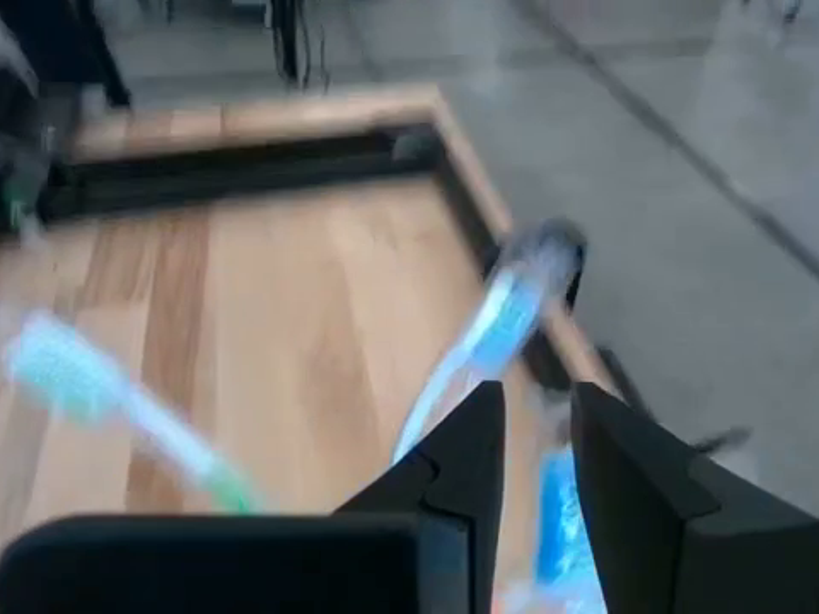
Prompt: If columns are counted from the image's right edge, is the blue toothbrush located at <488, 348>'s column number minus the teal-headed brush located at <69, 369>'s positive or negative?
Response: negative

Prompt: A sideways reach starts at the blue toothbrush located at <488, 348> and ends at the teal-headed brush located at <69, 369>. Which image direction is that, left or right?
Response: left

